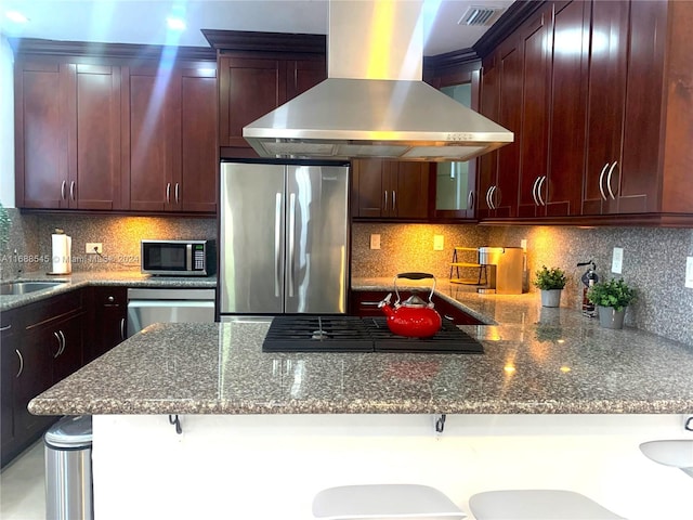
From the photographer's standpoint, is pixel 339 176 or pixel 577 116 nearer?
pixel 577 116

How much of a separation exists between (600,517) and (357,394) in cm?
64

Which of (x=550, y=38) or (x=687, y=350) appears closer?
(x=687, y=350)

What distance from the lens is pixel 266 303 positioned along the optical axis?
10.7ft

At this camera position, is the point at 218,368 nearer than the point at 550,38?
Yes

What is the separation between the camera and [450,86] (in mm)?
3545

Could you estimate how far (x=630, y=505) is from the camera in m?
1.48

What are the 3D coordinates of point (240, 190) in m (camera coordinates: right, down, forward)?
(-0.68, -0.45, 3.21)

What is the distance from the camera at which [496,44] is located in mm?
3078

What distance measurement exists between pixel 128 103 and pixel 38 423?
2.22m

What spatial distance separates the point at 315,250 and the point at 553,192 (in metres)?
1.54

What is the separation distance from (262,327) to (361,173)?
1.87 metres

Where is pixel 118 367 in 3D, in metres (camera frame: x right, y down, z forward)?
(-0.66, 0.31, 1.44)

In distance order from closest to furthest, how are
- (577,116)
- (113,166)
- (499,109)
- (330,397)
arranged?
(330,397) < (577,116) < (499,109) < (113,166)

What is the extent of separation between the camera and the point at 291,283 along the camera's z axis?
3.27m

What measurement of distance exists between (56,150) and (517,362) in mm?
3506

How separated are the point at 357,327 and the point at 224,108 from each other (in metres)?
2.18

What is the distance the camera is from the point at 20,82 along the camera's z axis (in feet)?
11.6

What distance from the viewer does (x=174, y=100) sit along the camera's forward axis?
3631 millimetres

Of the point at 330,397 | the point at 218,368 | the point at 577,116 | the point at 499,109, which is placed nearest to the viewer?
the point at 330,397

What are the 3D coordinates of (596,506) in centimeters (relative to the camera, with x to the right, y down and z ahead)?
(62, 61, 123)

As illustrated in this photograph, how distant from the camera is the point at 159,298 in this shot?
334 centimetres

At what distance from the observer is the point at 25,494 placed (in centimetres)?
245
